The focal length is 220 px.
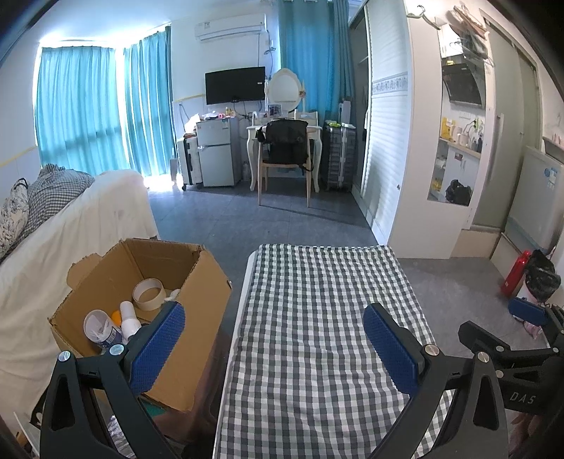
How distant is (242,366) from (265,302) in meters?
0.14

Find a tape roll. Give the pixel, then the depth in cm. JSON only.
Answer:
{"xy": [148, 293], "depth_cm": 47.2}

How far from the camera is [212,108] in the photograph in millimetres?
2251

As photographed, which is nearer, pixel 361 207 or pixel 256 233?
pixel 256 233

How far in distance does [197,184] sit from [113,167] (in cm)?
150.2

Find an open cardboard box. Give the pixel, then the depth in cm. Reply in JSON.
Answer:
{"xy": [197, 293], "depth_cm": 33.2}

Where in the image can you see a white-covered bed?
(71, 226)

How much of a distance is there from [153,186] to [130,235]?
6.535 ft

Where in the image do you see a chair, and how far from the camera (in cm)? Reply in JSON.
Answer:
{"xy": [284, 166], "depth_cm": 175.3}

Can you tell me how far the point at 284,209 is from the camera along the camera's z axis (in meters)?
1.93

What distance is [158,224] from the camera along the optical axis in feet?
5.94

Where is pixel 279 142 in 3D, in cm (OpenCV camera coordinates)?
(4.7, -77.5, 156.6)

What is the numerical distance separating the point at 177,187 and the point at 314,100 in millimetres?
2024

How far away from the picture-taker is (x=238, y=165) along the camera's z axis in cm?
245.2

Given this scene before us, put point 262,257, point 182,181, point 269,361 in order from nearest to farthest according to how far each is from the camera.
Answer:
point 269,361
point 262,257
point 182,181

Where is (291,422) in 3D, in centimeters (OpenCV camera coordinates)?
(2.4, 24.5, 22.0)

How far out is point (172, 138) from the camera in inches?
101.35

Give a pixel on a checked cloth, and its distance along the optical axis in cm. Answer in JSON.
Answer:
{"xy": [317, 318], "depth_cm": 38.1}

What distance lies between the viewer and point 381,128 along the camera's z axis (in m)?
1.30

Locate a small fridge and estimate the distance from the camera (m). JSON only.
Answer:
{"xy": [217, 155], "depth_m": 2.243}

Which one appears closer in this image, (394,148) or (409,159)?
(409,159)

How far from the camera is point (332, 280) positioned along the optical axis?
0.46 meters

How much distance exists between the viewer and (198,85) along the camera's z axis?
2.10 m
